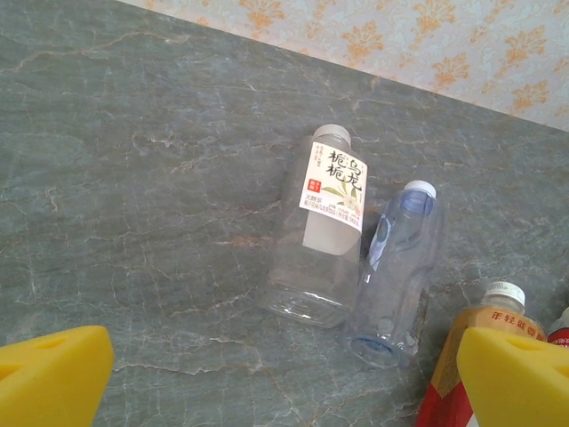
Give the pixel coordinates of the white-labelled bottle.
column 328, row 235
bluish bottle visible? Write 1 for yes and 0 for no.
1
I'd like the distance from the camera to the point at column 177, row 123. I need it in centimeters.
The distance between the lens and the point at column 177, row 123 is 35.1 centimeters.
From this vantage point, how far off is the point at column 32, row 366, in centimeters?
The point at column 32, row 366 has a depth from the camera of 6.7 centimeters.
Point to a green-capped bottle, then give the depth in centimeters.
I don't see any green-capped bottle in this image.
